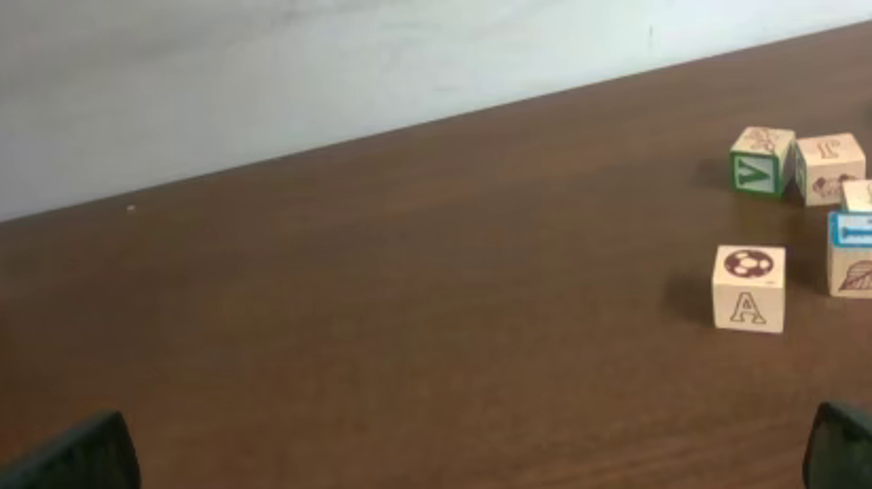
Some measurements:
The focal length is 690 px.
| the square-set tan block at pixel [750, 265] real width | 3.0 cm. |
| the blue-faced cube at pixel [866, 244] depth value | 31.4 cm. |
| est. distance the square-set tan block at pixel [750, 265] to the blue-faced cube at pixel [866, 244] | 5.3 cm. |
